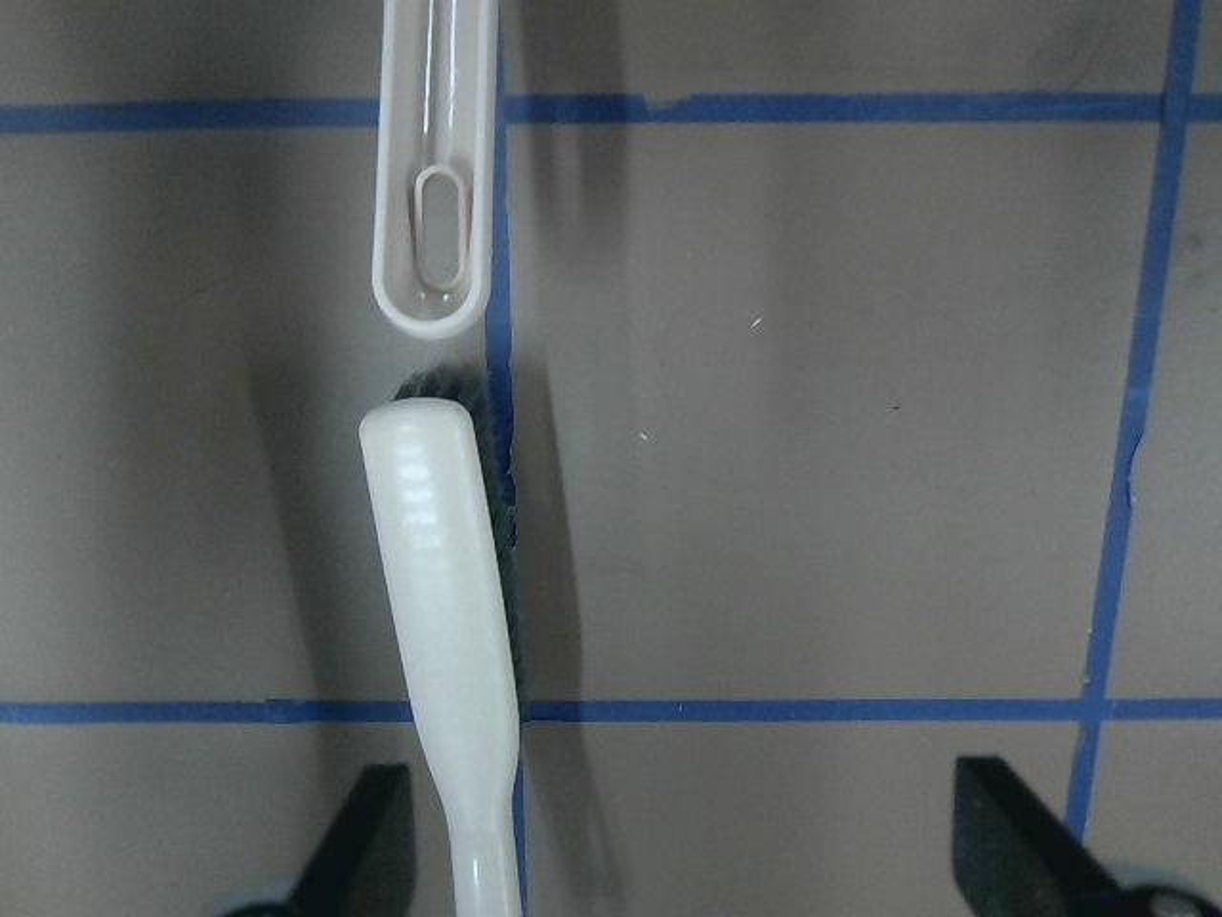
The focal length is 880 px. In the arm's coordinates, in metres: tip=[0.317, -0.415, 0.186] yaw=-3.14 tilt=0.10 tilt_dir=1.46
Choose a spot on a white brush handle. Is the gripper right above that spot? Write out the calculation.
White brush handle: pixel (417, 440)
Spot straight below the gripper: (651, 515)
Error right in the image ≈ -0.077 m
Error up in the image ≈ 0.041 m
Image right, in the arm's axes = (cos(yaw), sin(yaw)) = (cos(-3.14), sin(-3.14)) = (-1.000, -0.002)
Image up, in the arm's axes = (-sin(yaw), cos(yaw)) = (0.002, -1.000)
Move = error right × image right + error up × image up = -0.077 × (-1.000, -0.002) + 0.041 × (0.002, -1.000) = (0.077, -0.041) m
Target = tip + move = (0.317, -0.415) + (0.077, -0.041) = (0.394, -0.456) m
Length of the move = √(0.077² + (-0.041)²) = 0.087 m
Lined up (within 0.02 m)? 0.087 ≥ 0.02, so no
